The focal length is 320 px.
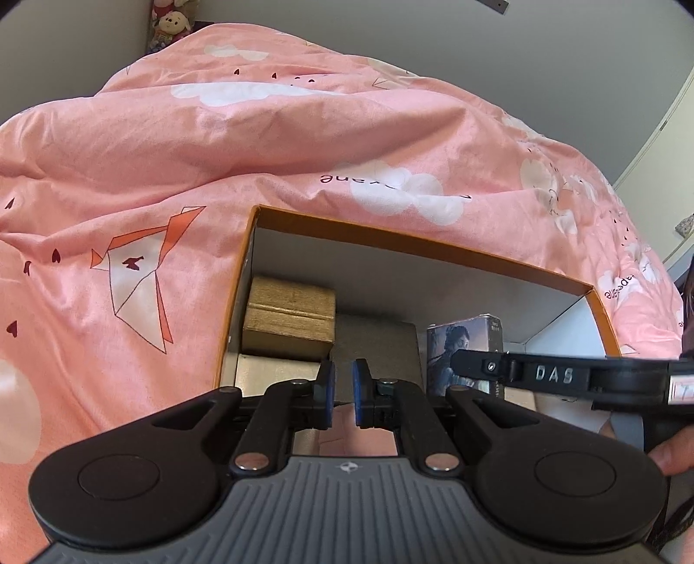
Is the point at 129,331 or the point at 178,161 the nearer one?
the point at 129,331

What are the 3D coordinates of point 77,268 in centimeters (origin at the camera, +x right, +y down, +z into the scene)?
(-22.6, -1.8, 20.0)

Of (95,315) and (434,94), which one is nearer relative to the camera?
(95,315)

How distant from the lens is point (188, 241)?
9.94 inches

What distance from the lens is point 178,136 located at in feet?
0.854

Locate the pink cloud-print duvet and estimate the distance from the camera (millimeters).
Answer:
(216, 152), 284 millimeters

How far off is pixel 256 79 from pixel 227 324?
0.539m

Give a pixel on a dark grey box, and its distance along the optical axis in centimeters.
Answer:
(377,347), 24.1 centimeters

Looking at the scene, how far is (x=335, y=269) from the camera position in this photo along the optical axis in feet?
0.714

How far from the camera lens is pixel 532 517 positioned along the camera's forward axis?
1.52 inches

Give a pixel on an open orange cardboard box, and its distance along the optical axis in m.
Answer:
(433, 249), 0.207 m

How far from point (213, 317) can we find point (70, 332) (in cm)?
11.9

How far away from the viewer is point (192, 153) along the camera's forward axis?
0.896 ft

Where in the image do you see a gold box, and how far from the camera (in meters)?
[288, 321], 0.203 meters

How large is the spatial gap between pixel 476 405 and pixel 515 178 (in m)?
0.477

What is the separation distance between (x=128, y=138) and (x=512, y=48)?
197.4 cm

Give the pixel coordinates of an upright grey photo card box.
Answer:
(464, 347)

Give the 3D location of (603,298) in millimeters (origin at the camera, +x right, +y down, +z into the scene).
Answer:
(484, 16, 474)

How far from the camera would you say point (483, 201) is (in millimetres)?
349

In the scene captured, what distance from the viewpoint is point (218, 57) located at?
0.488 m

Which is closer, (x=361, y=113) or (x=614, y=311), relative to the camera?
(x=361, y=113)

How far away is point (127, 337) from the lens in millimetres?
189
